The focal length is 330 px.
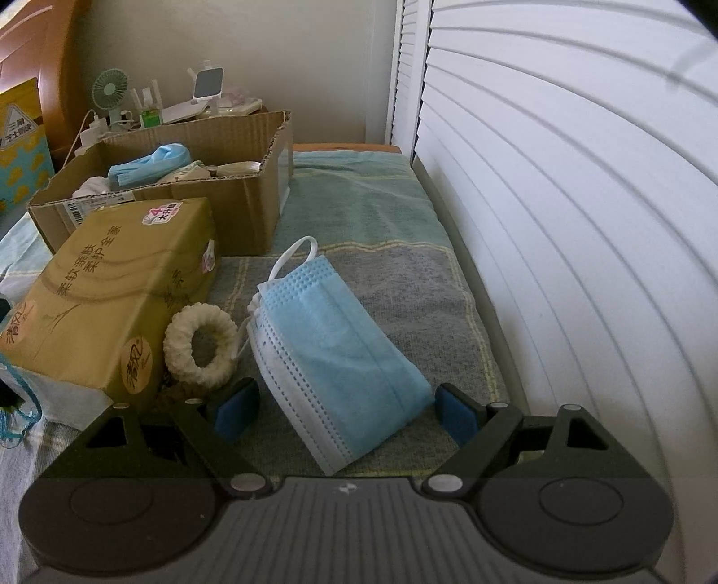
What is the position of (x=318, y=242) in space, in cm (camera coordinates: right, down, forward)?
(-2.1, -4.7, 23.7)

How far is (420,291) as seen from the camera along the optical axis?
20.1cm

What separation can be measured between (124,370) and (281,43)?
35.79 inches

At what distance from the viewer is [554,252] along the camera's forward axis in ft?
0.470

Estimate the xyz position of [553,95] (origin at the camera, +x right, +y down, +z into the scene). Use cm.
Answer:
(10.6, -10.9, 12.1)

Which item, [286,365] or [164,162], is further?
[164,162]

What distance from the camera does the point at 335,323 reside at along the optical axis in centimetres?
13.5

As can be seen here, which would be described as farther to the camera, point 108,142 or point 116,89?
point 116,89

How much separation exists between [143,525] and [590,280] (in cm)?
16.6

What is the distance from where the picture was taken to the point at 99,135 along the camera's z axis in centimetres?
59.4

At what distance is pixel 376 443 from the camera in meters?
0.133

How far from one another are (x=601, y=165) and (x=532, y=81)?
7.8 centimetres

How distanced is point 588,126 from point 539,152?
44mm

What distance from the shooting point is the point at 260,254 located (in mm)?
228

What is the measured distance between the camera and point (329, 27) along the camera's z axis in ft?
2.078

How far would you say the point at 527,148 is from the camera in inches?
6.18

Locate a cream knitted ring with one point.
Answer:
[200,350]

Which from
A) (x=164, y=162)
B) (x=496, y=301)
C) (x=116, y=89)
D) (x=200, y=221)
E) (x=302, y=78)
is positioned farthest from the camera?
(x=302, y=78)

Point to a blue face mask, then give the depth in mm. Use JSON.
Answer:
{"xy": [337, 360], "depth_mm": 131}

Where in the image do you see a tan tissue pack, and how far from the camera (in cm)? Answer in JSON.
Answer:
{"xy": [113, 288], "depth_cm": 12.3}
